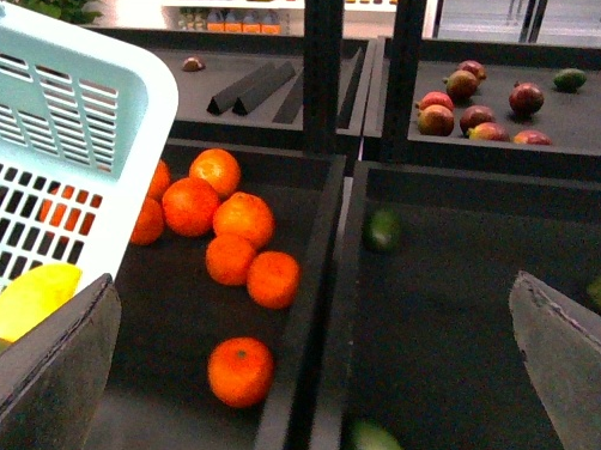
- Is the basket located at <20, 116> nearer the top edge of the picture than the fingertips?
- Yes
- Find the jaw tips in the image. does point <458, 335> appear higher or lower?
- Lower
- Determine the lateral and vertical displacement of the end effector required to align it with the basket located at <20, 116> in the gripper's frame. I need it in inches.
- Left 8.1 inches, down 3.1 inches
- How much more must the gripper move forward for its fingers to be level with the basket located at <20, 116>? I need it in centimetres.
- About 27.9 centimetres
